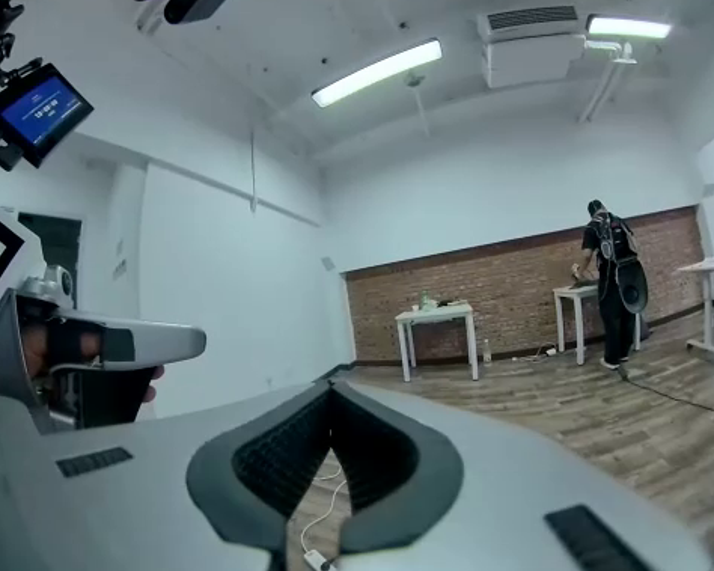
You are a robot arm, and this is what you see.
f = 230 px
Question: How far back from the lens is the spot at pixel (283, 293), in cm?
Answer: 241.2

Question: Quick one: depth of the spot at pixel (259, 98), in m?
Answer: 2.063

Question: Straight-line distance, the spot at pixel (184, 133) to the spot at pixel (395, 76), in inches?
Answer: 92.0

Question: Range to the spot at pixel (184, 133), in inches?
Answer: 54.0

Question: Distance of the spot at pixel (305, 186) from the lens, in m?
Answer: 3.024

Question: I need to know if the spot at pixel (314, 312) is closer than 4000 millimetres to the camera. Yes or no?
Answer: Yes

